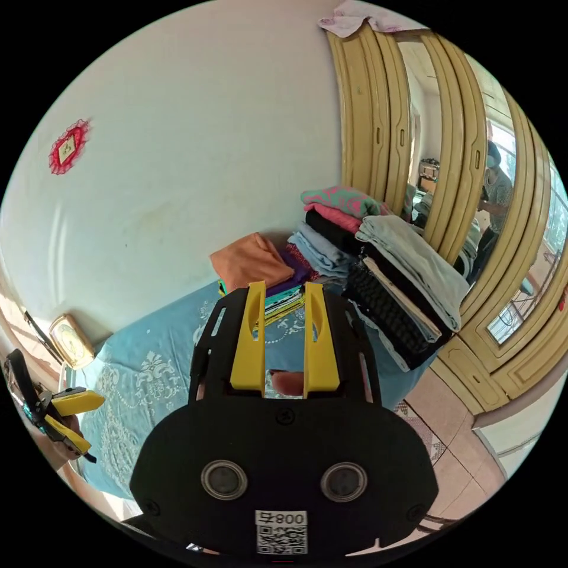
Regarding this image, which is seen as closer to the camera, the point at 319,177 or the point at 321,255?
the point at 321,255

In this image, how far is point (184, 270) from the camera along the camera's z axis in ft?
3.35

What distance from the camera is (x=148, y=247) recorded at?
800 mm

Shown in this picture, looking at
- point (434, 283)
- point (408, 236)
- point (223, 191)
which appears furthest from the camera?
point (223, 191)

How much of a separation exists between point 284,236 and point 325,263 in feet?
1.87

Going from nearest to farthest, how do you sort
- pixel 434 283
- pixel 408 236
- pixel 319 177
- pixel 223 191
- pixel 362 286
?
pixel 434 283 < pixel 408 236 < pixel 362 286 < pixel 223 191 < pixel 319 177

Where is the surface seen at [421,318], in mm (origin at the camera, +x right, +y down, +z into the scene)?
(452, 101, 438)

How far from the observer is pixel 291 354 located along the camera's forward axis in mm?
749

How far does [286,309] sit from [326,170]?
1.12 m

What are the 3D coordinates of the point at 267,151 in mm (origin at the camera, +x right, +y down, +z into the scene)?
(-120, -874, 842)

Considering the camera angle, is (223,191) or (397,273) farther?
(223,191)

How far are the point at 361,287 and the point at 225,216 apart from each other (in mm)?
908

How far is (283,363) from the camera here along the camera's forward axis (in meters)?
0.72

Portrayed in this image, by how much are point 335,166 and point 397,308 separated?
47.58 inches

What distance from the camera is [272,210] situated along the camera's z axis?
1112mm

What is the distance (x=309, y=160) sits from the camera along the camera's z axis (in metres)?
0.99

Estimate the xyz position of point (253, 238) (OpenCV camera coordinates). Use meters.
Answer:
(-0.203, -0.303, 0.981)

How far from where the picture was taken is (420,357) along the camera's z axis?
0.48 meters

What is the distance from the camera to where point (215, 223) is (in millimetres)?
963

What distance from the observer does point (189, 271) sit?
104.5cm

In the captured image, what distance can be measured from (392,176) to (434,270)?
920 mm

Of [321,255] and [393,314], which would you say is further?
[321,255]

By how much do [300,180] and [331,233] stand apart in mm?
580
